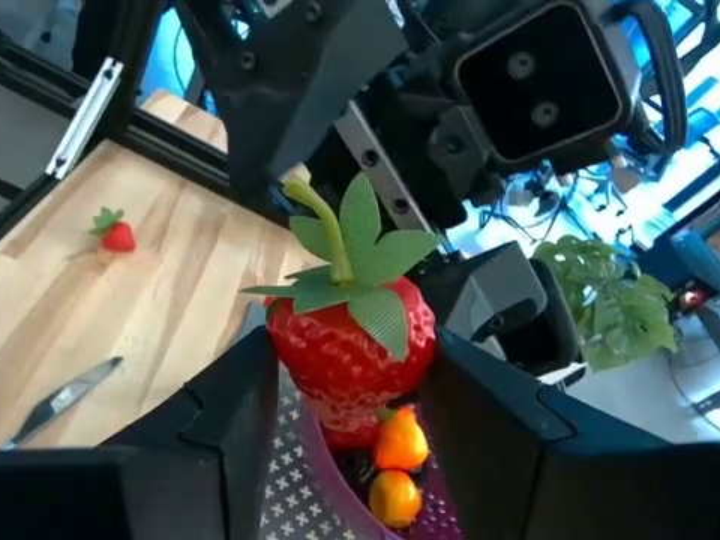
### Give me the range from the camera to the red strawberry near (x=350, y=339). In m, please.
0.089 m.

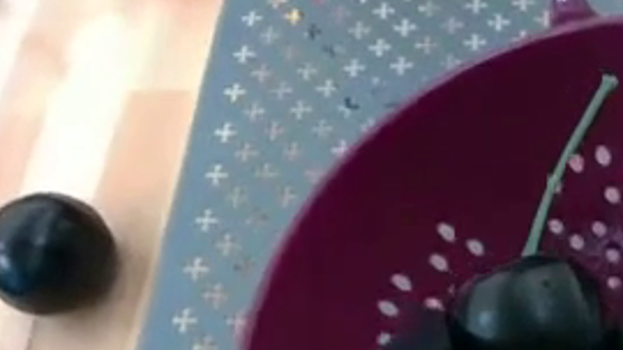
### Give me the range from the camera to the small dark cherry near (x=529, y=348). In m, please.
0.093 m.

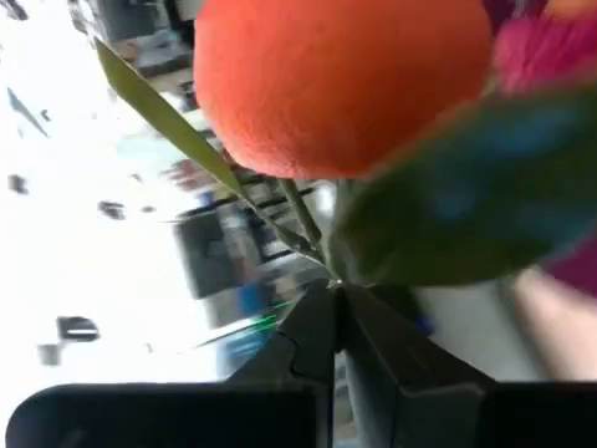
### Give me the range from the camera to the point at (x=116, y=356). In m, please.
2.337 m.

